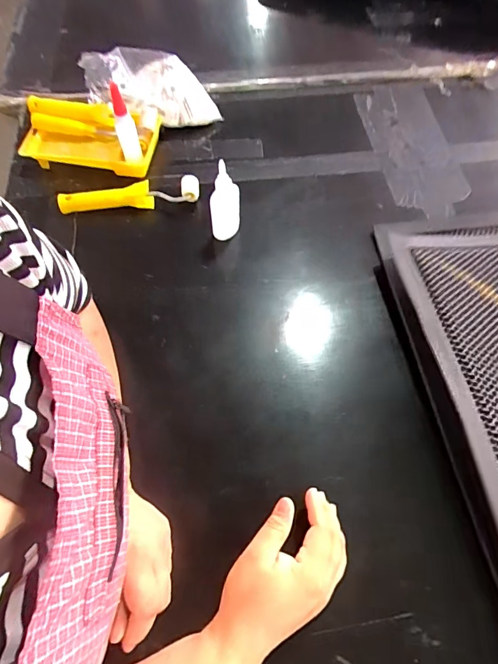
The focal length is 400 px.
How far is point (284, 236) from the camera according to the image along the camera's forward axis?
1.893 feet

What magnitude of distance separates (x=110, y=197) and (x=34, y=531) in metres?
0.471

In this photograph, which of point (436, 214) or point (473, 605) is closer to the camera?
point (473, 605)

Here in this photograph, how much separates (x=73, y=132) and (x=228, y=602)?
0.683m

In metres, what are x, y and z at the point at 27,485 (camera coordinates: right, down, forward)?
(-0.137, 0.095, 0.247)

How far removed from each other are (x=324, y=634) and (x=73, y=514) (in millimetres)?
276

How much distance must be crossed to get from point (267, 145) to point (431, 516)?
0.607 metres

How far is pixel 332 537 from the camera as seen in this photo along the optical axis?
1.176 ft

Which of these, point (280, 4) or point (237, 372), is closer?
point (237, 372)

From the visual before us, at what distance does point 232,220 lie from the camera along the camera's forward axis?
563 mm

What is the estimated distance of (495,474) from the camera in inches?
15.86

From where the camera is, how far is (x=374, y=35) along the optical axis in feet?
2.877

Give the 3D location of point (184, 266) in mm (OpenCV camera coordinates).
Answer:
(-91, -92, 558)

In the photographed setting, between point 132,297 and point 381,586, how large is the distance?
43.4 cm

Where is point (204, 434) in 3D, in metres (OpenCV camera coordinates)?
(-0.051, 0.117, 0.455)

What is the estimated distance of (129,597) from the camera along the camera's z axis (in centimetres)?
31.3

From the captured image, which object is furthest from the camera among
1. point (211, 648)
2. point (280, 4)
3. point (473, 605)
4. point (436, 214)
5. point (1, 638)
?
point (280, 4)

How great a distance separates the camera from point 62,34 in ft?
2.835

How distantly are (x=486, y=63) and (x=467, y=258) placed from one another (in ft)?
1.527

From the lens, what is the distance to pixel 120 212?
59.4cm

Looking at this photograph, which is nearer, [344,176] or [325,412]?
[325,412]

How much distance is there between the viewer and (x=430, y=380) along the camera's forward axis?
1.612 feet

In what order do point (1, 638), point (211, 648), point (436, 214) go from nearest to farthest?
point (1, 638) → point (211, 648) → point (436, 214)
